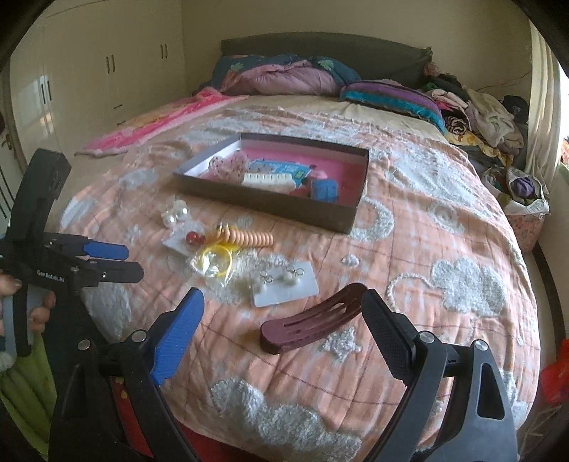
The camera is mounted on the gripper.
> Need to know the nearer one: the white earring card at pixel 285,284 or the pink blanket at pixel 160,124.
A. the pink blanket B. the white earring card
B. the white earring card
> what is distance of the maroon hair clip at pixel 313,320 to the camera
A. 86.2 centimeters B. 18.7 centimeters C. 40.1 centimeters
B. 18.7 centimeters
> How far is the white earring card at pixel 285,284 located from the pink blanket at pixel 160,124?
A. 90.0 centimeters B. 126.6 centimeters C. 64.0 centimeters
A. 90.0 centimeters
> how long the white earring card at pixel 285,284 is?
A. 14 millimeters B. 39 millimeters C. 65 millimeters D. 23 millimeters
C. 65 millimeters
